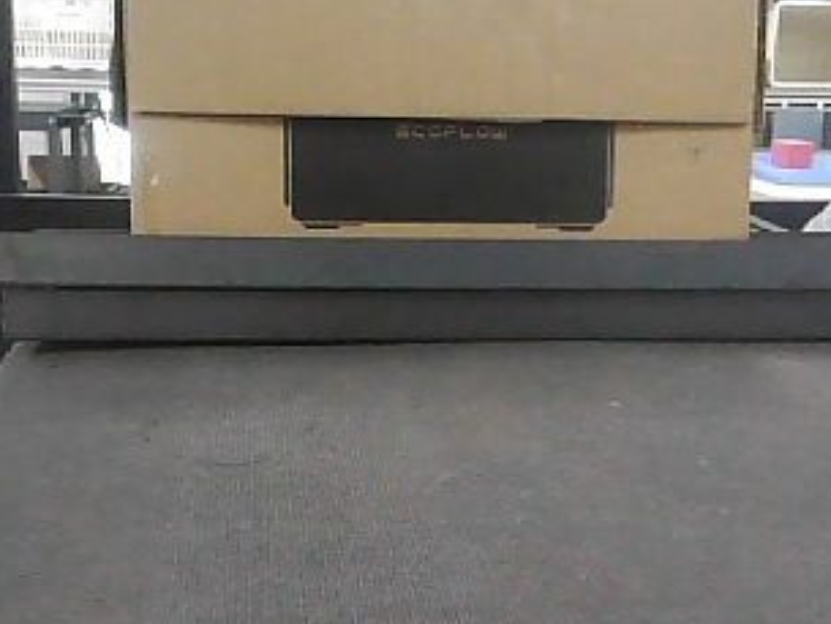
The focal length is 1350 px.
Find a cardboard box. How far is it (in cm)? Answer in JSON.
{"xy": [347, 83], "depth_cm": 95.0}
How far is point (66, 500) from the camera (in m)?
0.671
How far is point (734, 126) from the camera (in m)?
0.992
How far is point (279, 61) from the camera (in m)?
0.942
